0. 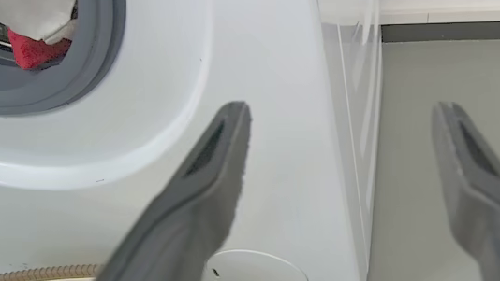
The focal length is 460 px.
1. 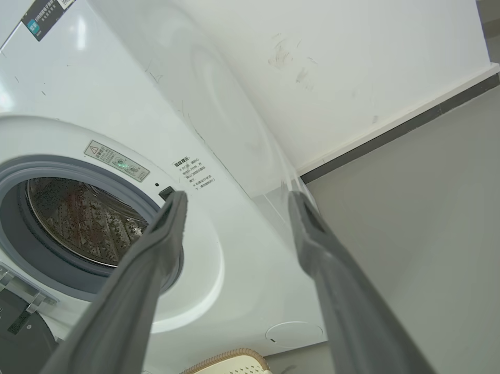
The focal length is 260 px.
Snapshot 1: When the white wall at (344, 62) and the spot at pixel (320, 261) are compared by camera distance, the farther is the white wall at (344, 62).
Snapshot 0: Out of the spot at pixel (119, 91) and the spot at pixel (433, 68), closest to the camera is the spot at pixel (119, 91).
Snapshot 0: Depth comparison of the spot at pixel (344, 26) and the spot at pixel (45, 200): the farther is the spot at pixel (45, 200).
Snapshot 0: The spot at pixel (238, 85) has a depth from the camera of 337 mm.
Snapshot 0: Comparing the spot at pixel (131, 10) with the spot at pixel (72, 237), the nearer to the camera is the spot at pixel (131, 10).
